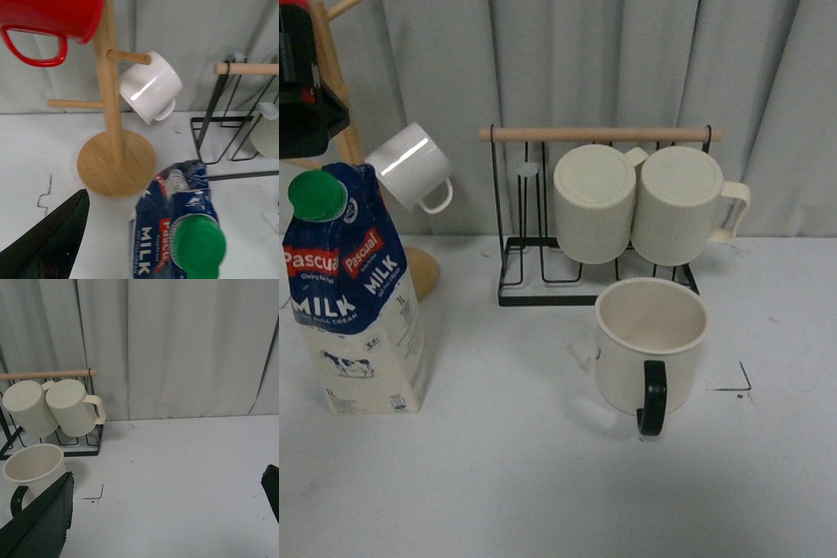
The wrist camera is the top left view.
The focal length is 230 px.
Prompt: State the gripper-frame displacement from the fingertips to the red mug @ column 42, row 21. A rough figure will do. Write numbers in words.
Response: left by eight centimetres / up by six centimetres / forward by nine centimetres

